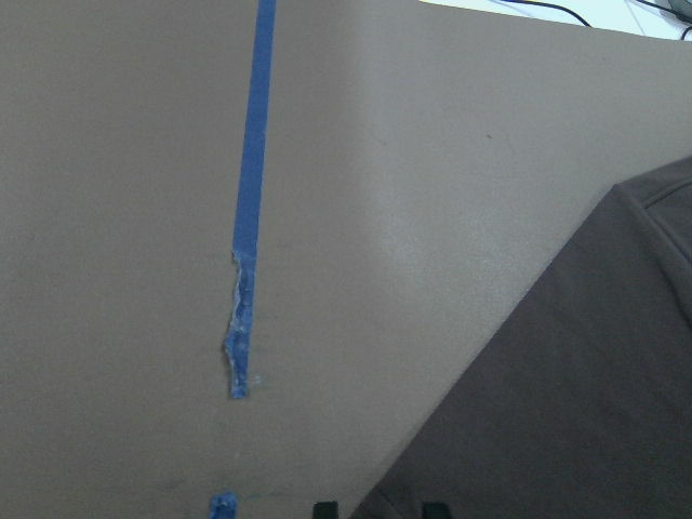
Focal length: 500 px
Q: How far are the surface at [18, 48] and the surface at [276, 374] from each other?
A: ~21.0 cm
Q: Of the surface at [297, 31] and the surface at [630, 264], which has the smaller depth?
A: the surface at [630, 264]
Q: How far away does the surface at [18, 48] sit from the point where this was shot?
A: ~24.6 cm
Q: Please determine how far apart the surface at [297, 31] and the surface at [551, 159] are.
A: ~15.8 cm
